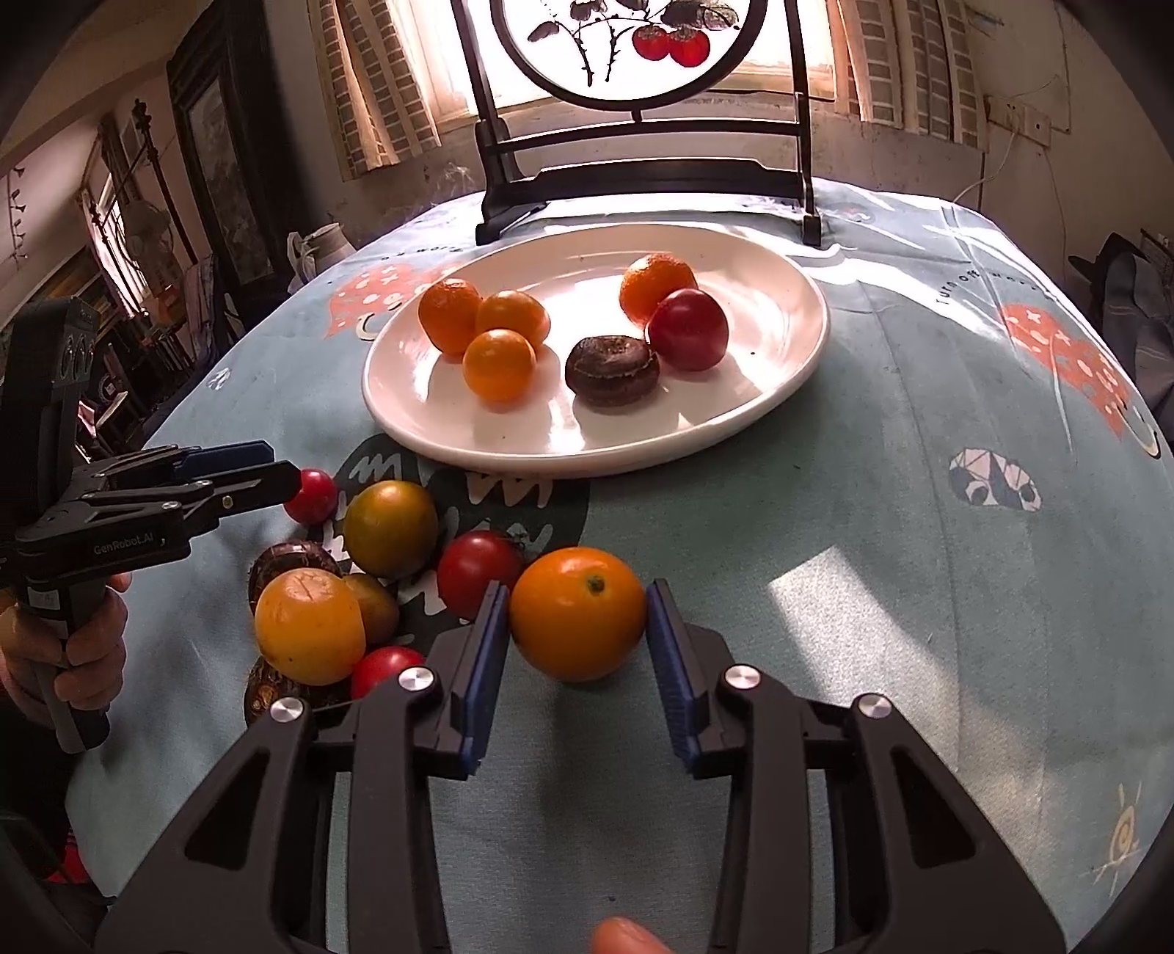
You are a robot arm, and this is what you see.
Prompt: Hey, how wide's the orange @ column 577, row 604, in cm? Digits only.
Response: 3.5

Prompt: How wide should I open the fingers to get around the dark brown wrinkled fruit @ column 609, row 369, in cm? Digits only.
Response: 4.1

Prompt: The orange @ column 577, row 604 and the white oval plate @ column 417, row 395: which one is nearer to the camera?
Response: orange

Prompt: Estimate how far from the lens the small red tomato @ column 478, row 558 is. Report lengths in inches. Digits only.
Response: 5.6

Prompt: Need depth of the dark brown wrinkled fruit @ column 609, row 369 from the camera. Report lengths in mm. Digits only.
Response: 189

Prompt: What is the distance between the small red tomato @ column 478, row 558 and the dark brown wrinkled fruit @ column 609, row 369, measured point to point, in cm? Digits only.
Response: 9.7

